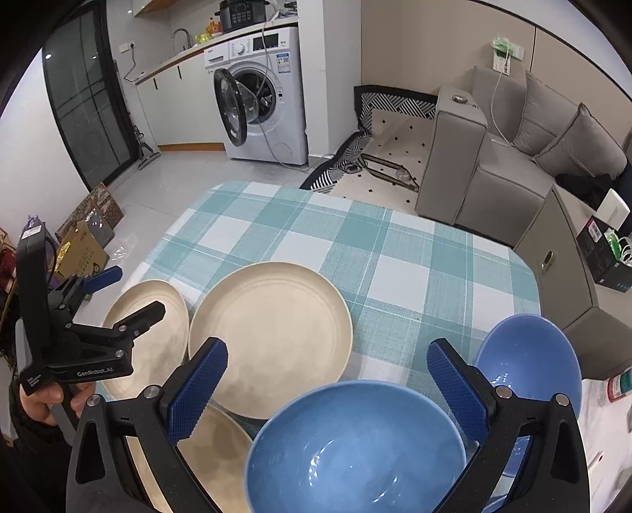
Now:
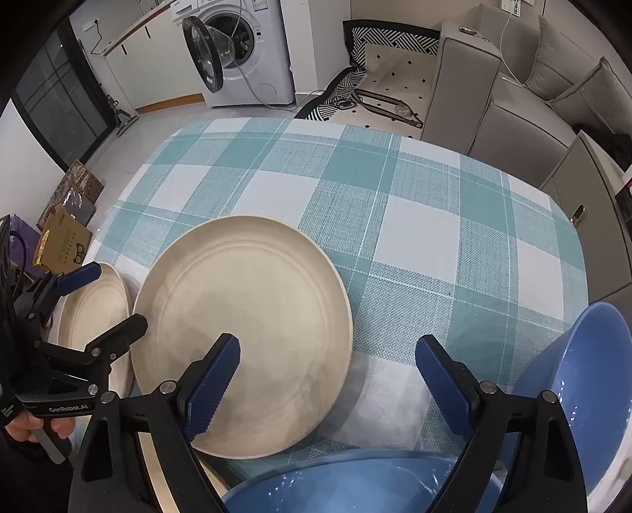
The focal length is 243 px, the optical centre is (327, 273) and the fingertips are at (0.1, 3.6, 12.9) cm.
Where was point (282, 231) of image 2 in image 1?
[308, 274]
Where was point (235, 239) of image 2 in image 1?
[275, 277]
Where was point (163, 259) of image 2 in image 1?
[219, 286]
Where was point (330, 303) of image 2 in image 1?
[339, 322]
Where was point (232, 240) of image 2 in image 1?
[273, 278]
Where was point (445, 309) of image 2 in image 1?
[415, 328]
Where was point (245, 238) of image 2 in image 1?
[282, 277]
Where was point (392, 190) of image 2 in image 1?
[382, 251]
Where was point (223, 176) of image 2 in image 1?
[262, 231]
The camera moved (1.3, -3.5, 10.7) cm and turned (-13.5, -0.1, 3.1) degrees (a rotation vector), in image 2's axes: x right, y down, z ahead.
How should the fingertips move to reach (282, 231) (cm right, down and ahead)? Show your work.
Same point in image 1: (308, 274)
Lens distortion: too large to triangulate
Estimated depth ≈ 19.4 cm
Right of the camera = (x − centre x) × depth / focal length = (282 − 327) × 19.4 / 243 = -3.6 cm
Down from the camera = (y − centre y) × depth / focal length = (231 − 273) × 19.4 / 243 = -3.4 cm
From the fingertips = (right, down, depth) − fingertips = (-3.6, -3.4, 19.4) − (0.1, 3.6, 12.9) = (-3.7, -7.0, 6.5) cm
Would closing now pinch that exact spot? no
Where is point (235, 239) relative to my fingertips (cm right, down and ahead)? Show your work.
Same point in image 1: (275, 277)
Lens distortion: too large to triangulate
Estimated depth ≈ 21.1 cm
Right of the camera ≈ -8.5 cm
Down from the camera ≈ -3.1 cm
From the fingertips = (right, down, depth) − fingertips = (-8.5, -3.1, 21.1) − (0.1, 3.6, 12.9) = (-8.6, -6.7, 8.2) cm
Would closing now pinch that exact spot? no
